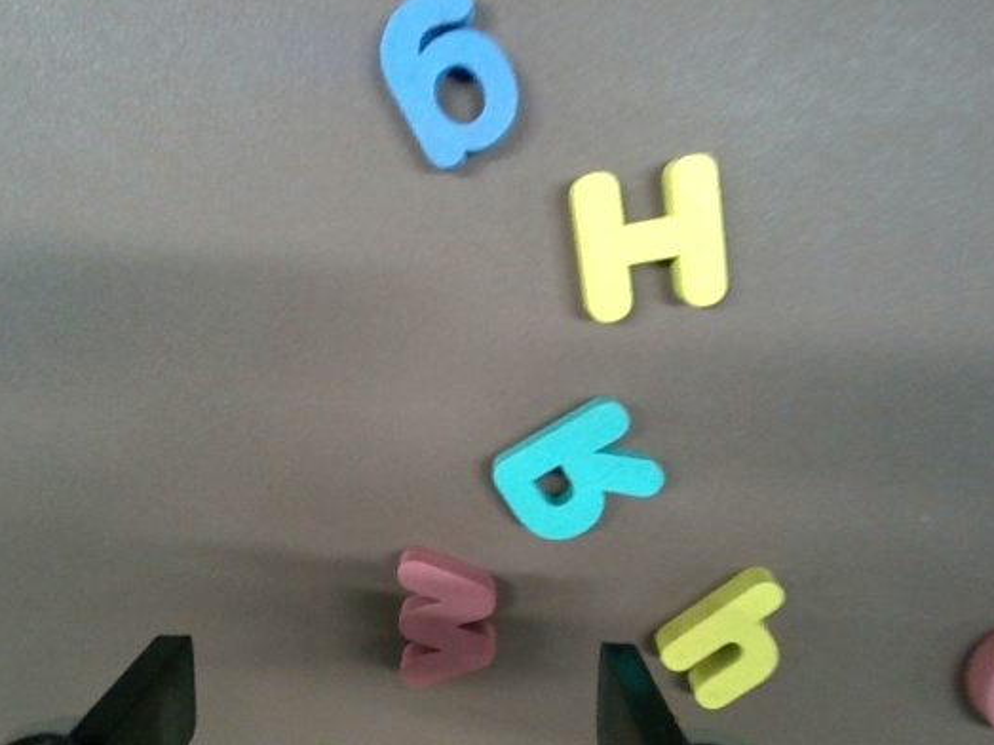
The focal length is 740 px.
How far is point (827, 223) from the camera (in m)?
0.161
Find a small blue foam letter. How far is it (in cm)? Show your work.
Pixel: (430, 42)
Edges: (408, 0), (488, 147)
Size in the image = sqrt((488 - 408)**2 + (147 - 0)**2) = 167 px
Real size ~ 3.3 cm
Depth = focal length * real size / size in the image = 740 * 3.3 / 167 = 14.6 cm
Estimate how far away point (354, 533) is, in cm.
18.6
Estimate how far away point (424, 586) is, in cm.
18.0
